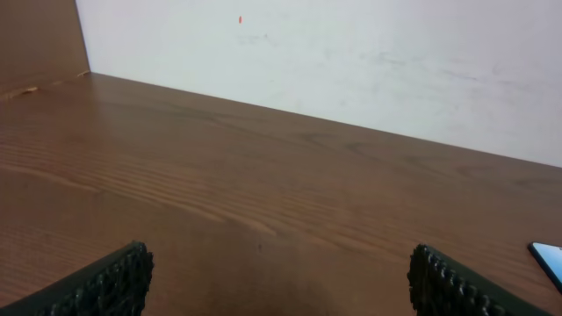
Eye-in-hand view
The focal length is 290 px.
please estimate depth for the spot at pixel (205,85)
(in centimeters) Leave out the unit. 62.2
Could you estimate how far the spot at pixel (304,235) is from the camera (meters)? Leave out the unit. 0.324
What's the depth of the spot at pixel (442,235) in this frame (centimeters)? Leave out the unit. 35.8
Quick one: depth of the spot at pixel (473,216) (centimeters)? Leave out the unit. 40.1
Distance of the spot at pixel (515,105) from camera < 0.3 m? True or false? False
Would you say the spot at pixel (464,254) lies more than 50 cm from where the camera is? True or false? False
